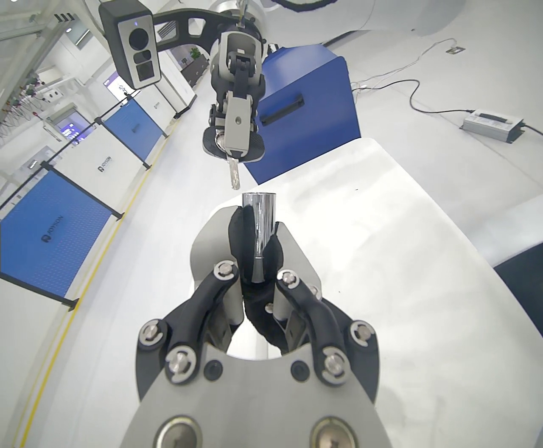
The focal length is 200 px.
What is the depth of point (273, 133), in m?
0.662
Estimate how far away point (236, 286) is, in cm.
8.5
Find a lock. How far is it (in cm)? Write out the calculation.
Position in the image: (258, 221)
Endpoints: (258, 192), (258, 282)
Size in the image = 282 - 192 = 90 px
Physical size ≈ 5.1 cm
Depth = focal length * physical size / size in the image = 200 * 5.1 / 90 = 11.3 cm
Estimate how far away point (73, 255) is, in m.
2.465
